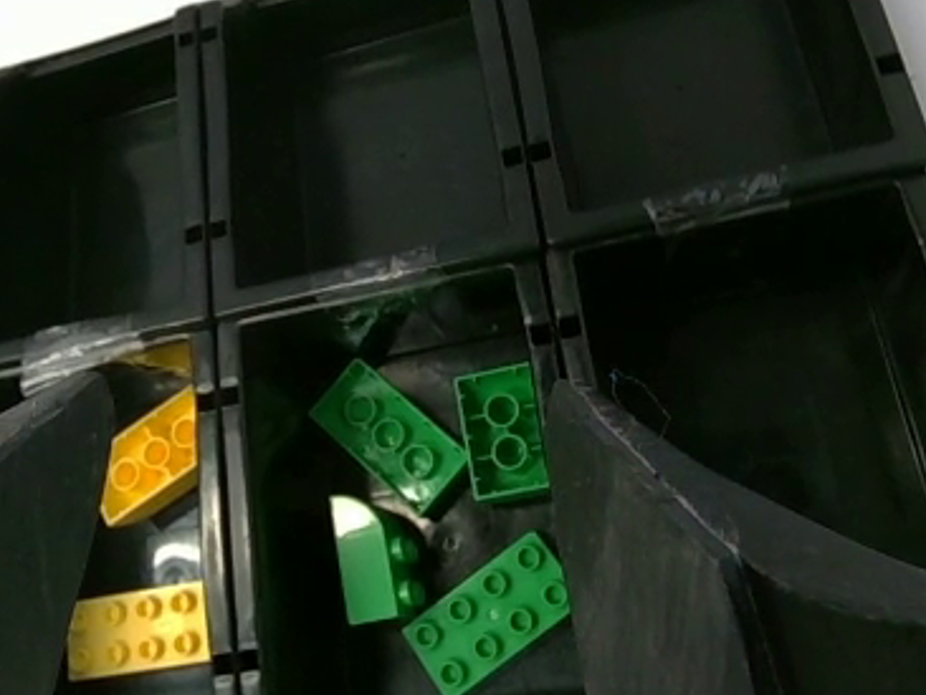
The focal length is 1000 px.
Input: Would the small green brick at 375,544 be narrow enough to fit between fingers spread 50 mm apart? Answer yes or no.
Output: Yes
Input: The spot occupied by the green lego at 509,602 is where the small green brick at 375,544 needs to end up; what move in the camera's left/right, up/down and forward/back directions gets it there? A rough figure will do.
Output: Right 49 mm / down 22 mm / forward 0 mm
